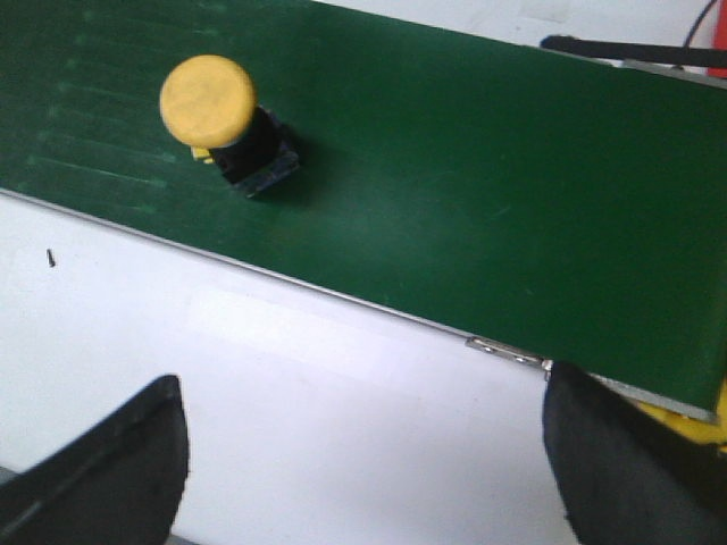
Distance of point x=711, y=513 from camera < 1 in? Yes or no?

no

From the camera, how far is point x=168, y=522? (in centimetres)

10.4 cm

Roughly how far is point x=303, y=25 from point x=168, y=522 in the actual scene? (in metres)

0.264 m

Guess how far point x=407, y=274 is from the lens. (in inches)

10.9 in

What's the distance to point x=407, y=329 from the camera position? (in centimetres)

34.2 cm

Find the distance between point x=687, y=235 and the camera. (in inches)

10.4 in

